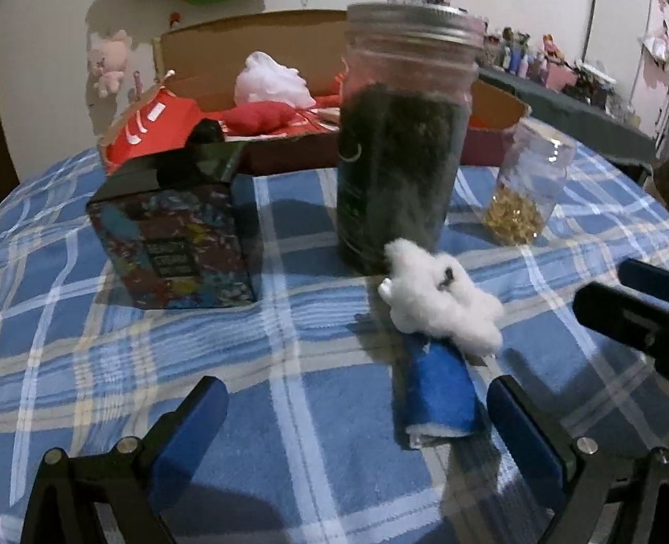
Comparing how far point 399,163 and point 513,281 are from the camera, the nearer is point 399,163.
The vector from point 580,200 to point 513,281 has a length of 184 mm.
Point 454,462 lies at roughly 92 mm from the camera.
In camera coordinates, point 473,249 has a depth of 175 mm.
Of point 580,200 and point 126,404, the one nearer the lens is point 126,404.
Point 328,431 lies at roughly 102 mm from the camera.
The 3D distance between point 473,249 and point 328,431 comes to 132 mm.
